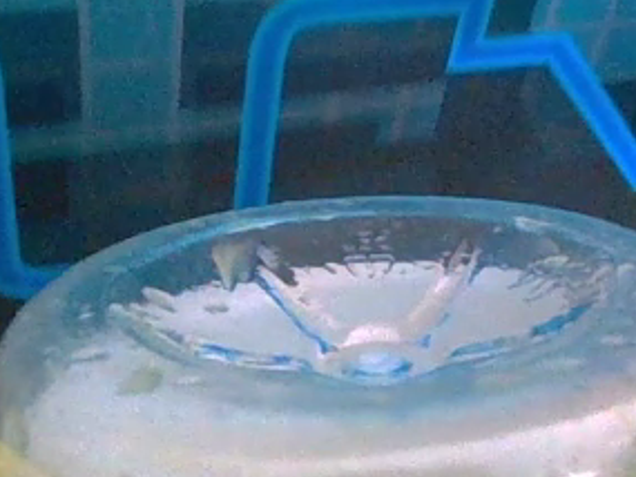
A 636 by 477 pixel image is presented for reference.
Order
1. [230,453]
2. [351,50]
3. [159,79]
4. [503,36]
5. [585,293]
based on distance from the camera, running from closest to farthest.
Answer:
[230,453] → [585,293] → [159,79] → [351,50] → [503,36]

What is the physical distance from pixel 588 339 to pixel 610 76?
434mm

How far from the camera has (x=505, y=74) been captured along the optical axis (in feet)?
1.421

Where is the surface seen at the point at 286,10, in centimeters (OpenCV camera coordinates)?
(-1.3, -9.6, 36.0)

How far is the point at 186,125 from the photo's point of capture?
0.382 meters

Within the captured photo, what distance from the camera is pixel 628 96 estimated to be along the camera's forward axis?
481mm

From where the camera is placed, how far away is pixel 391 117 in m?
0.424

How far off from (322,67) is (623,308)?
32.8cm

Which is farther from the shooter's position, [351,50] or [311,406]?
[351,50]

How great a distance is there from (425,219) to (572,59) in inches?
14.63

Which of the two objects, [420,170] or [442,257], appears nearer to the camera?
[442,257]

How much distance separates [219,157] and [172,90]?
4.5cm

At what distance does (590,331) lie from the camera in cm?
6.8

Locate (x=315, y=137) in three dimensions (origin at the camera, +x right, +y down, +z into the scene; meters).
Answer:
(-0.001, -0.049, 0.415)

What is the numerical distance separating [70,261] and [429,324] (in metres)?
0.343

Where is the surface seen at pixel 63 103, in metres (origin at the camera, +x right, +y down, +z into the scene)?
(-0.102, -0.055, 0.352)

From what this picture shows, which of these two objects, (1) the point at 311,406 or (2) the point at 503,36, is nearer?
(1) the point at 311,406

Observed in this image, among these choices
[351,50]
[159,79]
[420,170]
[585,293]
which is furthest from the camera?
[420,170]

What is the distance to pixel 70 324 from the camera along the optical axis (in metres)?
0.073

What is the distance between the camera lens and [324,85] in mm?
395

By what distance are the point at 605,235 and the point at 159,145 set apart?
31.3 centimetres

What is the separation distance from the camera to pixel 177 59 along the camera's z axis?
35.8 cm

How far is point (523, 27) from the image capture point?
16.38 inches
